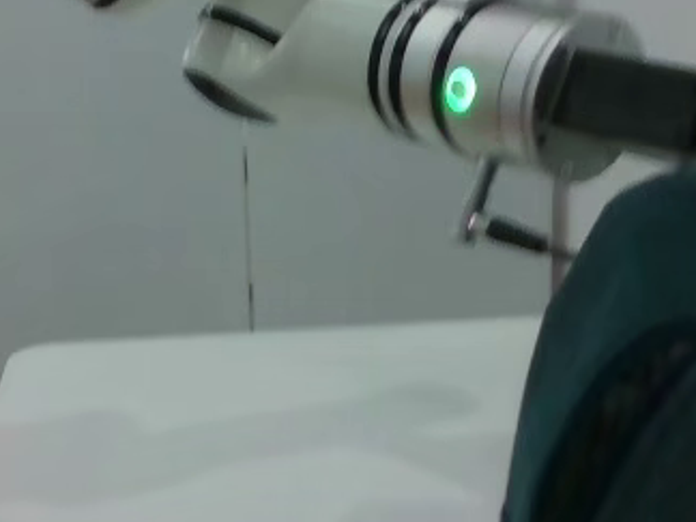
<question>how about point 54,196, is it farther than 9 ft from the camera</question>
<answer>no</answer>
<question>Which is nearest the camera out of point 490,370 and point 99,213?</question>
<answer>point 490,370</answer>
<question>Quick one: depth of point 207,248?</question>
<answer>5.3 ft</answer>
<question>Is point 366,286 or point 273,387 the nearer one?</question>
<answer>point 273,387</answer>
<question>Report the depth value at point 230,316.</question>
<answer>5.4 ft</answer>
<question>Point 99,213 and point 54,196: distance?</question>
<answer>0.2 ft</answer>
